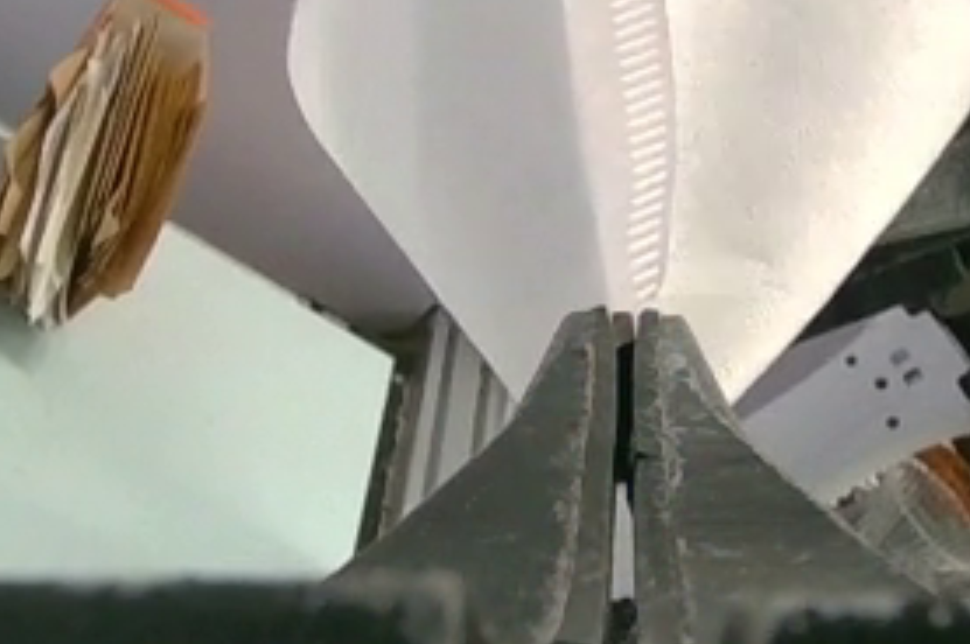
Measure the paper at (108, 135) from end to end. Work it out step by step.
Actual size ≈ 18.3 cm
Endpoints: (22, 309), (176, 2)
Size in the image = sqrt((176 - 22)^2 + (309 - 2)^2) = 343 px
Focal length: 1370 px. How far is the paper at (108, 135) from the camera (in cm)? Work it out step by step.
Distance from the camera = focal length * actual size / size in the image = 1370 * 18.3 / 343 = 73.1 cm
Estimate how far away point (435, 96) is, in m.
0.176
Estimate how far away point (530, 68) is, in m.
0.168
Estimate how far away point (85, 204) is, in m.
0.679
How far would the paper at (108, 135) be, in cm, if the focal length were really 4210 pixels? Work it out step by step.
Distance from the camera = focal length * actual size / size in the image = 4210 * 18.3 / 343 = 224.6 cm
